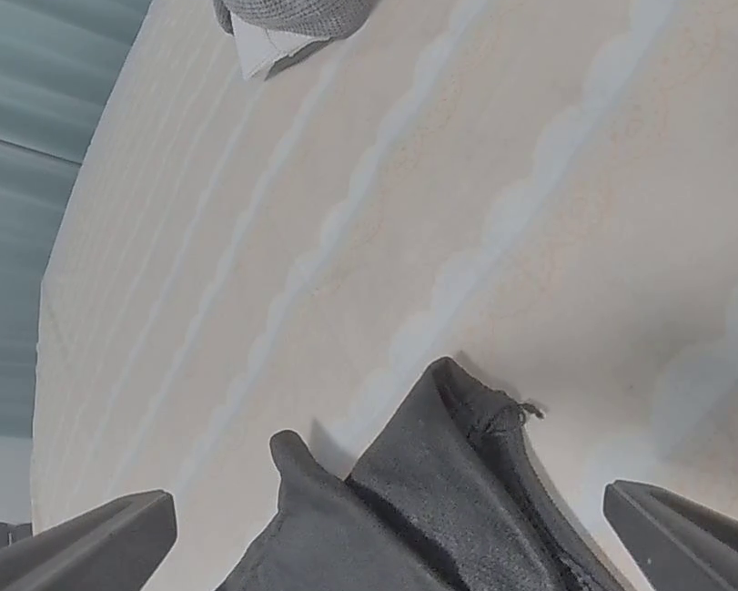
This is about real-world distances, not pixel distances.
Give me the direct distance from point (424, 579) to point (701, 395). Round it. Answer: around 10 centimeters
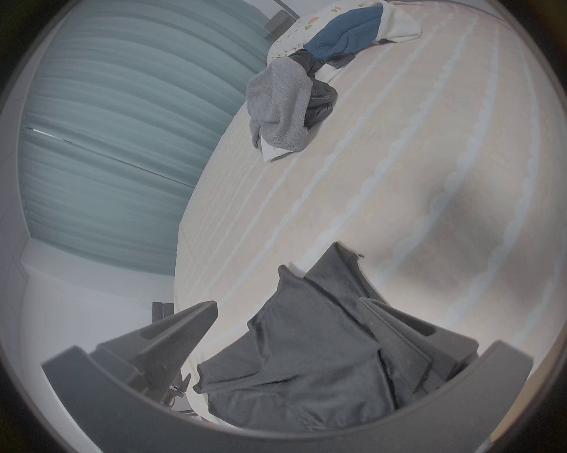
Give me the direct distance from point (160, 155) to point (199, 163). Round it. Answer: around 39 centimeters
